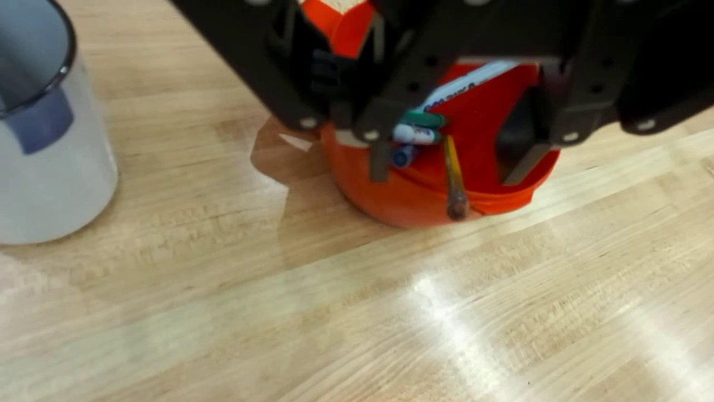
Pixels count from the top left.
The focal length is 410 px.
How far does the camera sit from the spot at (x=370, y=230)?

0.282 m

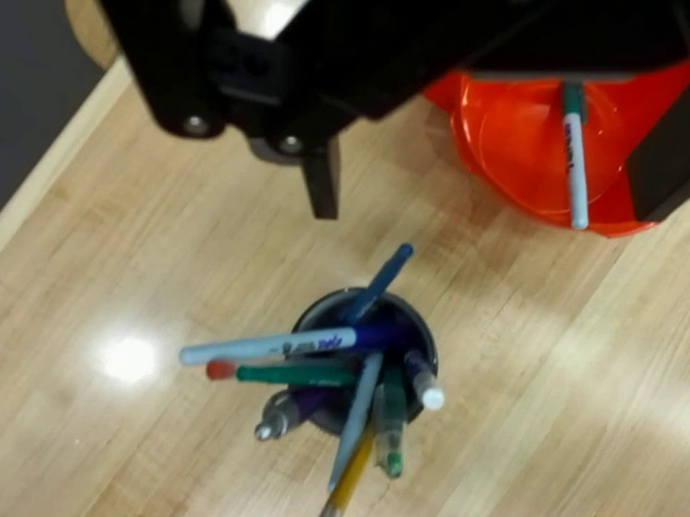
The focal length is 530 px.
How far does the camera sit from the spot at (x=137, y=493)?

0.288 m

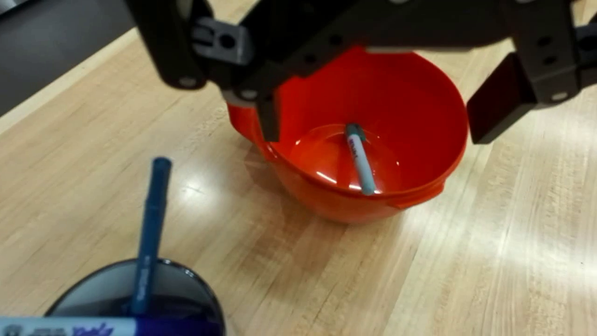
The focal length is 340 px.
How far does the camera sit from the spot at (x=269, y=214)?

0.244 m

